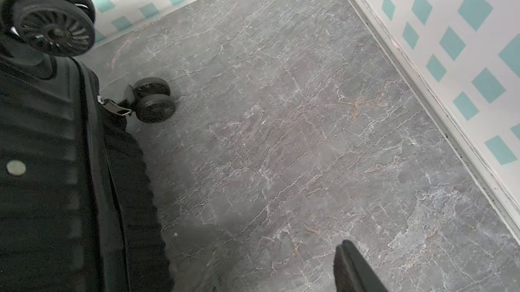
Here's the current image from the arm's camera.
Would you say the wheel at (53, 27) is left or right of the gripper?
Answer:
The lateral correction needed for the wheel at (53, 27) is to the left.
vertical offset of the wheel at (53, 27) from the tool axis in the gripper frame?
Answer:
The gripper's vertical error to the wheel at (53, 27), expressed in its own frame, is 6.7 centimeters up.
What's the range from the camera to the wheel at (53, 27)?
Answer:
The distance from the camera to the wheel at (53, 27) is 20.7 centimeters.
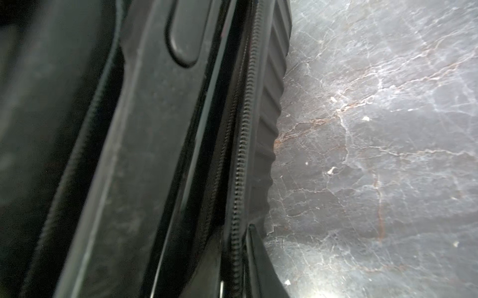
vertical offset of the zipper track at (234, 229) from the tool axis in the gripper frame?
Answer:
The gripper's vertical error to the zipper track at (234, 229), expressed in its own frame, is 2.6 centimeters up.
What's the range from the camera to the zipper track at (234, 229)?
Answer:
The distance from the camera to the zipper track at (234, 229) is 7.1 centimeters.
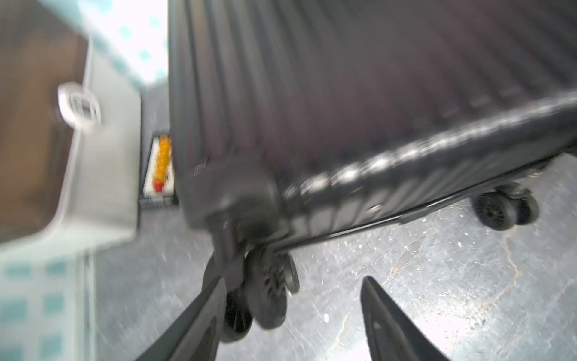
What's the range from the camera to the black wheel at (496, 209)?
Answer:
The distance from the camera to the black wheel at (496, 209) is 28.3 centimeters.
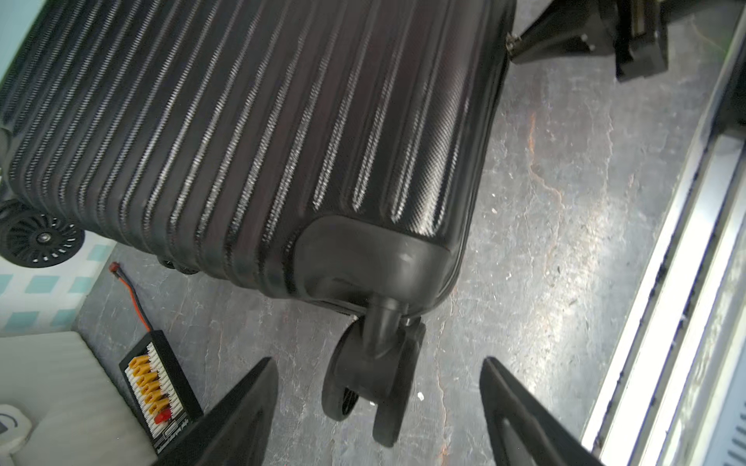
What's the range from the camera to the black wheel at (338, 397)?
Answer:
The distance from the camera to the black wheel at (338, 397) is 13.7 centimeters.
